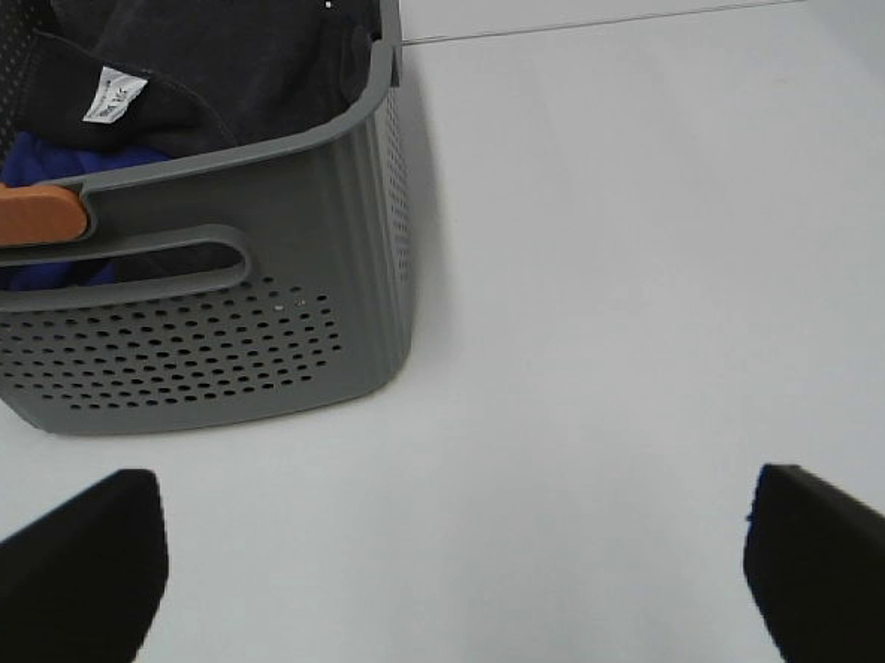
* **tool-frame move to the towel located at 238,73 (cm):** left 13.4, then up 5.5, then forward 39.8
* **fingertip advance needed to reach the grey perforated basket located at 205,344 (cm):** 23.6
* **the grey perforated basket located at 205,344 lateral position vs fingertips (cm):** left 12.0
